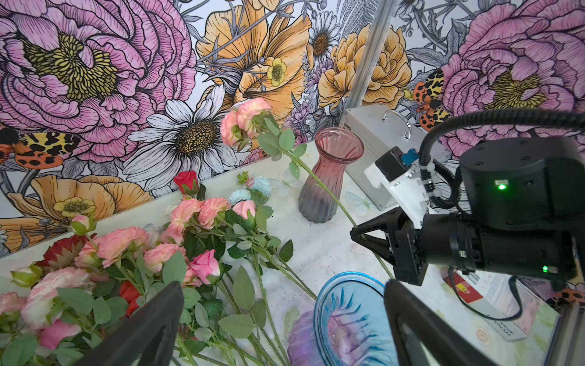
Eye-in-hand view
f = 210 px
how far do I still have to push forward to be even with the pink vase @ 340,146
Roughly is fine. Still 33 centimeters.
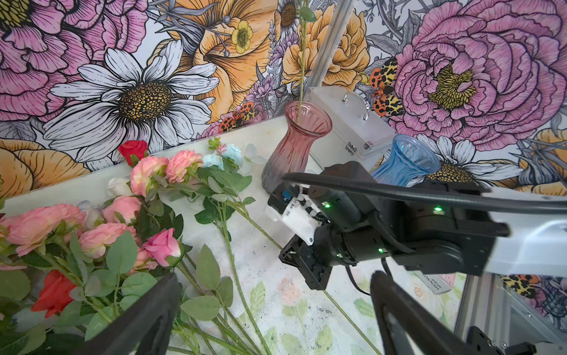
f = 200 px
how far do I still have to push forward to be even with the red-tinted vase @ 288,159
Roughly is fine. Still 34 centimeters.
